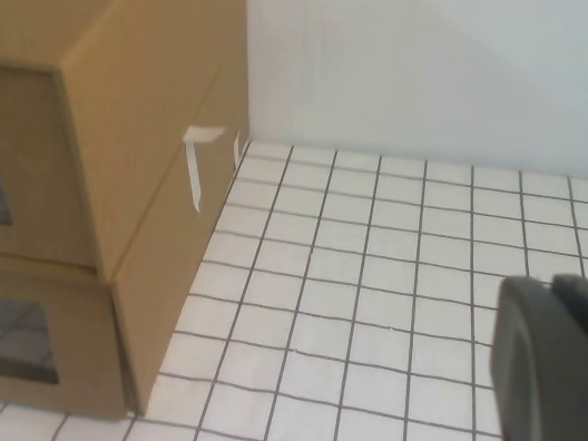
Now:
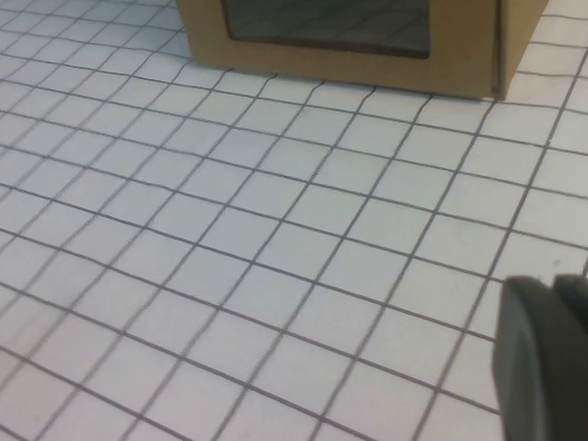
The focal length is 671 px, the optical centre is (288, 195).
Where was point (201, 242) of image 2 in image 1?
out of view
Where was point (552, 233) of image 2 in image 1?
out of view
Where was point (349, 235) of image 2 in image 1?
out of view
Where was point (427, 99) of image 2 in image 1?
[62, 419]
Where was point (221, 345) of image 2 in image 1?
out of view
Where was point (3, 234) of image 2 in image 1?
out of view
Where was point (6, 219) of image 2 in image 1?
out of view
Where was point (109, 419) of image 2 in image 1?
out of view
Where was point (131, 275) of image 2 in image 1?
out of view
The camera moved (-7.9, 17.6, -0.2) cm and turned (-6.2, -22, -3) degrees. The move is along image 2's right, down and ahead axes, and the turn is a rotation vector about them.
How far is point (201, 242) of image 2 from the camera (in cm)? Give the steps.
Match in image 1: out of view, so can't triangulate
Depth ≈ 46.7 cm
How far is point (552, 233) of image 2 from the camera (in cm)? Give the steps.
Match in image 1: out of view, so can't triangulate
Depth ≈ 41.0 cm
